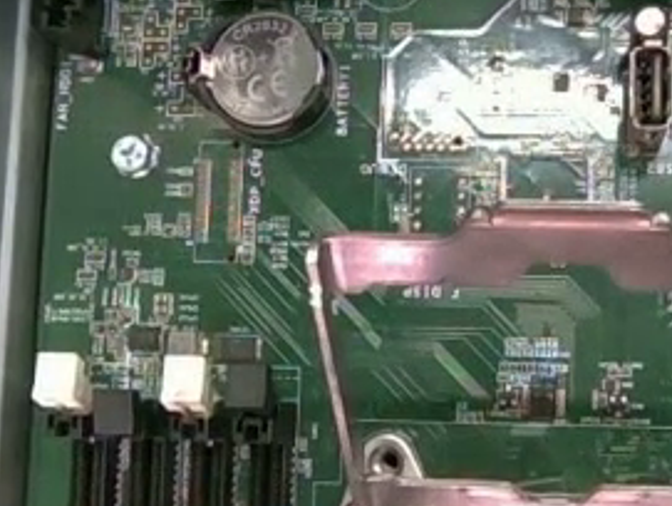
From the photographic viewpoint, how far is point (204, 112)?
7.14 inches

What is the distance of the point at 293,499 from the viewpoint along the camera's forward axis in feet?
0.542

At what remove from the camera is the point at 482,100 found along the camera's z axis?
0.563 ft

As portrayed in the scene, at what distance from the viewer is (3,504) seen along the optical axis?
172mm

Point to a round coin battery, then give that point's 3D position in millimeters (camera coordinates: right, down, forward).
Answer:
[256,80], at (-13, -29, 173)

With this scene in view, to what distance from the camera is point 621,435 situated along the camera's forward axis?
0.157m

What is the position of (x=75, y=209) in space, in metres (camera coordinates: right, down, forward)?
(-0.045, -0.007, 0.183)

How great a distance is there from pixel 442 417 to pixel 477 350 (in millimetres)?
13

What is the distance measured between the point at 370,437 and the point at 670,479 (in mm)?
51

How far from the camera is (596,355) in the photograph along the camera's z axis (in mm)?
160

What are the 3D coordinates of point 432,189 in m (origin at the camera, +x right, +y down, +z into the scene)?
(0.017, -0.011, 0.171)

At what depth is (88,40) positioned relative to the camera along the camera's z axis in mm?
184

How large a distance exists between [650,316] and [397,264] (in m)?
0.063

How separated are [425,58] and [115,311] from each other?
7.0 centimetres

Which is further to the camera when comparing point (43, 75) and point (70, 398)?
point (43, 75)

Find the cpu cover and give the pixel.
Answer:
(566, 269)

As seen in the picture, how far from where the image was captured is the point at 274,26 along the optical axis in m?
0.174

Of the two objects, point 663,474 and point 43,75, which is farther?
point 43,75

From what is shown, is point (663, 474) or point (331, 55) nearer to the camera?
point (663, 474)
